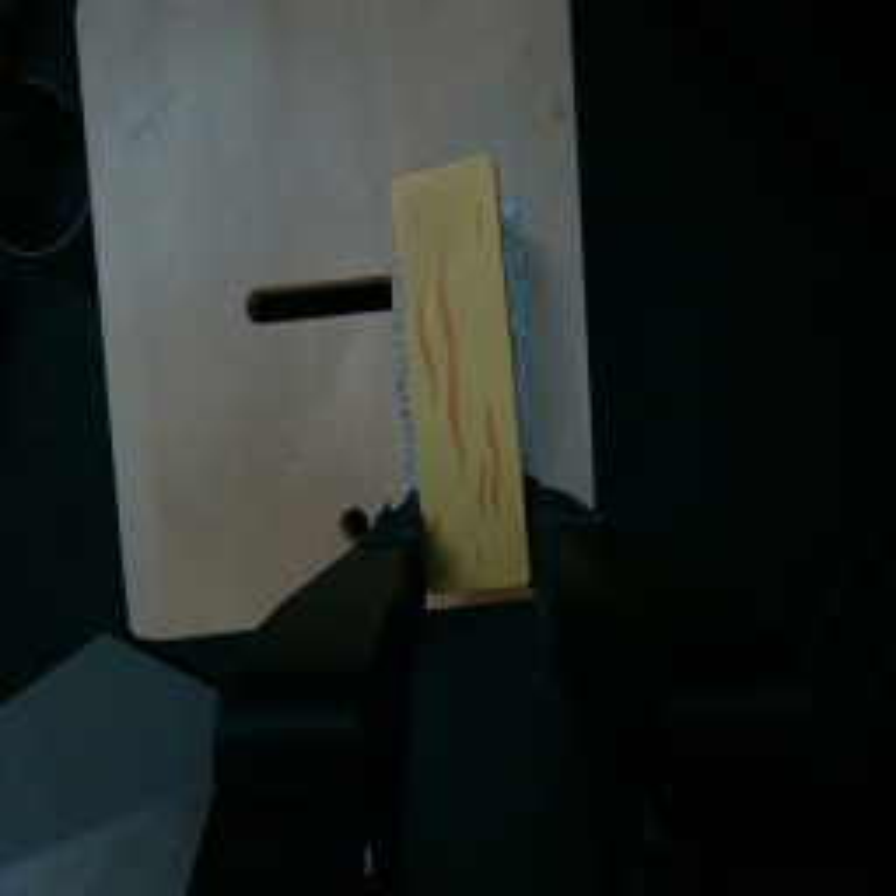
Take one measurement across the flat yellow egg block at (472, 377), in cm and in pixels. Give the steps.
Real span ≈ 2.4 cm
Edge pixels: (406, 383), (514, 374)
Span in pixels = √((514 - 406)² + (383 - 374)²) = 108 px
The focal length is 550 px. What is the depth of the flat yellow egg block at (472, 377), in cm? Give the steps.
Depth = focal length × real span / span in pixels = 550 × 2.4 / 108 = 12.2 cm
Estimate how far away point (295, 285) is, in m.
0.165
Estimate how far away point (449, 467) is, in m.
0.125
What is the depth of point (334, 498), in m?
0.167
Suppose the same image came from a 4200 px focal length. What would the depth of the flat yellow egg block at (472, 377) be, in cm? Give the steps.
Depth = focal length × real span / span in pixels = 4200 × 2.4 / 108 = 93.3 cm
